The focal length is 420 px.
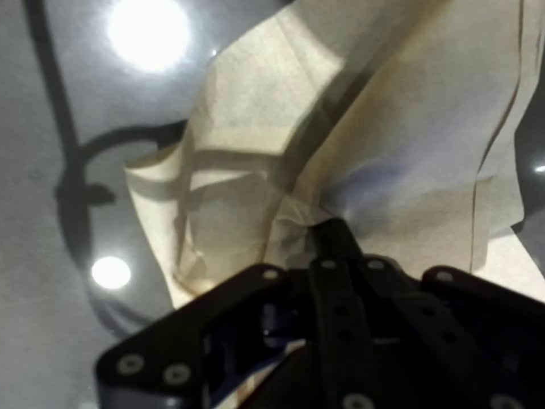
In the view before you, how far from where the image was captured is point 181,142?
0.152 m

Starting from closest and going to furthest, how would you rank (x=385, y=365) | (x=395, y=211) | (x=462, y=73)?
1. (x=385, y=365)
2. (x=462, y=73)
3. (x=395, y=211)

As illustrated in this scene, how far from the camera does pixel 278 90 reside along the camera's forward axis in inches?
5.80

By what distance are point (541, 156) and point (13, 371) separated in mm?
253

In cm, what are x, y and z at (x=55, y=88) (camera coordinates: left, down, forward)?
(7.3, -3.9, 13.8)

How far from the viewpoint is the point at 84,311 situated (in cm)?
18.4

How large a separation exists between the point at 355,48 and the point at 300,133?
3.4 cm

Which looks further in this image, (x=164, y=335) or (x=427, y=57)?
(x=427, y=57)

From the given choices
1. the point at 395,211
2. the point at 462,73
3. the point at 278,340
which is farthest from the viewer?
the point at 395,211

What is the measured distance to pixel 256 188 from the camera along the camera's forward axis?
0.161m

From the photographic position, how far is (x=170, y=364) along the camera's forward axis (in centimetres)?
8.6

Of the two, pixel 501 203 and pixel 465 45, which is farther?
pixel 501 203

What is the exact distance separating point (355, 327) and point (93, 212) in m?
0.115

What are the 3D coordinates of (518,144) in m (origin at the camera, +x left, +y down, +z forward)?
(-0.094, -0.023, 0.164)

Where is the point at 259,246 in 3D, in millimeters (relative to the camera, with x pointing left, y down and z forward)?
(6, 17, 170)

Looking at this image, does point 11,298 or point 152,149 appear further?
point 11,298

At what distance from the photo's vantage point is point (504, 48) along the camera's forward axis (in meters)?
0.145

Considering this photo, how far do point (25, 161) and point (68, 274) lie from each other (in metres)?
0.052

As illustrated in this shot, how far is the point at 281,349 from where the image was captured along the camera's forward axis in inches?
4.89

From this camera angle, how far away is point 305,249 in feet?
0.535

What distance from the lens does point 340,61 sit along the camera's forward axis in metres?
0.146

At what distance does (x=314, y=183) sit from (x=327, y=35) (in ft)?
0.171
